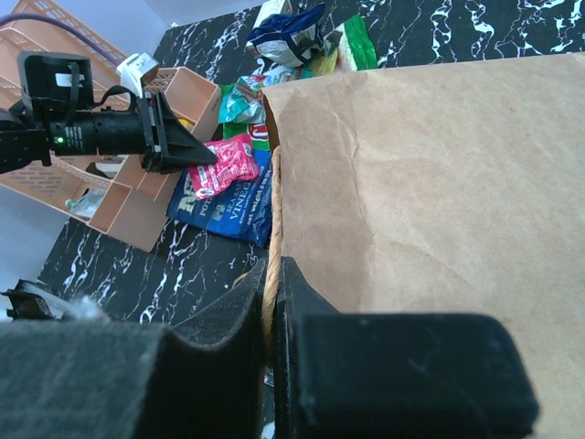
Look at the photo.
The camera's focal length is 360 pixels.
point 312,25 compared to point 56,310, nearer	Point 312,25.
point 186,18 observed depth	0.919 m.
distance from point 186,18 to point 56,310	0.755 m.
